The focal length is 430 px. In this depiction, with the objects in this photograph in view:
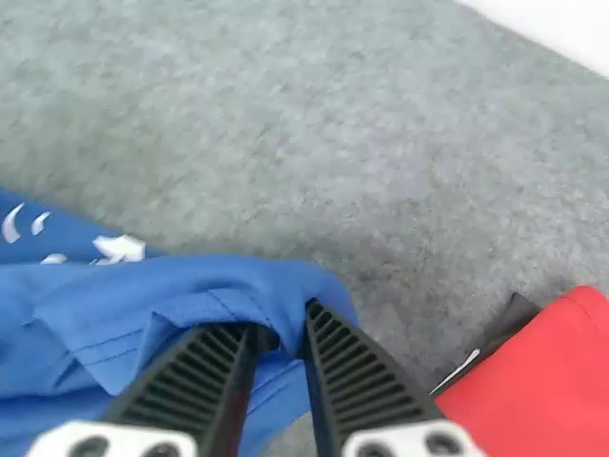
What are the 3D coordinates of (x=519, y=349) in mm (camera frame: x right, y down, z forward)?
(127, 73, 253)

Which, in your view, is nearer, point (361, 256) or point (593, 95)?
point (361, 256)

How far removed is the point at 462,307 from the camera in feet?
1.002

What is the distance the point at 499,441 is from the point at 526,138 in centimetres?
23.5

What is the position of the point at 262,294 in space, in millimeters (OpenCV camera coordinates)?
(-11, 19, 120)

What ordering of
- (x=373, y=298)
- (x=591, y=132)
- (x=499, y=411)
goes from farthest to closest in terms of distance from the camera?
(x=591, y=132), (x=373, y=298), (x=499, y=411)

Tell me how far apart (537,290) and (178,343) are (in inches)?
11.79

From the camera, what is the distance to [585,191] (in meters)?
0.353

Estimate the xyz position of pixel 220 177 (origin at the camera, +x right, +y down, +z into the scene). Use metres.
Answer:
(-0.055, -0.032, 0.291)

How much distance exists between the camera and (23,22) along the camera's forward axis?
289 mm

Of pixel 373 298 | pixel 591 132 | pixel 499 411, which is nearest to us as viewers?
pixel 499 411

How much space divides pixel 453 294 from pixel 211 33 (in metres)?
0.255

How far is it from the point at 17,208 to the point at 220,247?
0.369ft

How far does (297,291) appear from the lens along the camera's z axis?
0.128m

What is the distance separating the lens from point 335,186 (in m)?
0.307

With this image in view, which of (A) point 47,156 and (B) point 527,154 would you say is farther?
(B) point 527,154

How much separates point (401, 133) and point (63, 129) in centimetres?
23.4

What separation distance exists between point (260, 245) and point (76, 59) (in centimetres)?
17.5

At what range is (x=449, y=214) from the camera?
32.1 cm

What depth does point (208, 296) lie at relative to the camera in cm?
11.8

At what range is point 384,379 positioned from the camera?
0.094m

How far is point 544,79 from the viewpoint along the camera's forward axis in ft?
1.220

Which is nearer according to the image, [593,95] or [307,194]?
[307,194]
